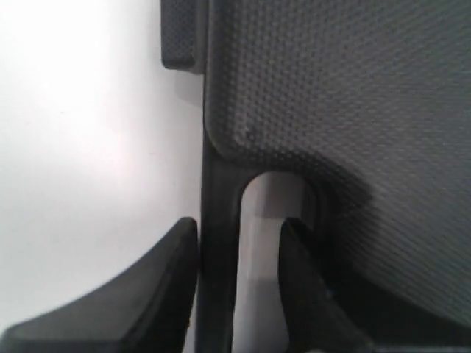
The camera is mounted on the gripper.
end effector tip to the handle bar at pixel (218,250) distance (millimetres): 11
